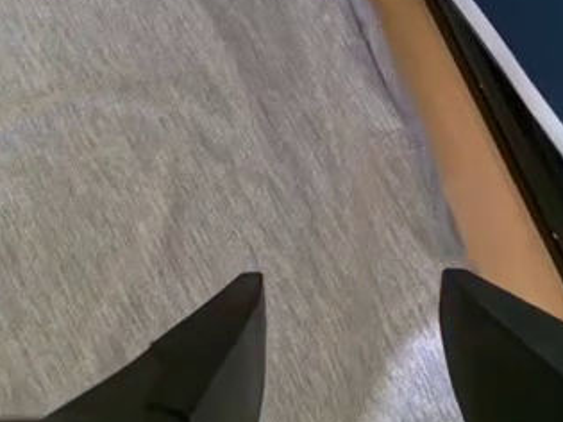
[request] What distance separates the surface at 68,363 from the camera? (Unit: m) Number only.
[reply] 0.232
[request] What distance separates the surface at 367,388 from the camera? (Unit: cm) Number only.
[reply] 25.6
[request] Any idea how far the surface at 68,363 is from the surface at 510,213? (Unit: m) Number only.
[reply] 0.216
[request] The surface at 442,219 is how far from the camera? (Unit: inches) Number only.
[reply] 11.1
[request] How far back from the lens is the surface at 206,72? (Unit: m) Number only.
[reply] 0.271
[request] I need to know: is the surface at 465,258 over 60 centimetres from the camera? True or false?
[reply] False
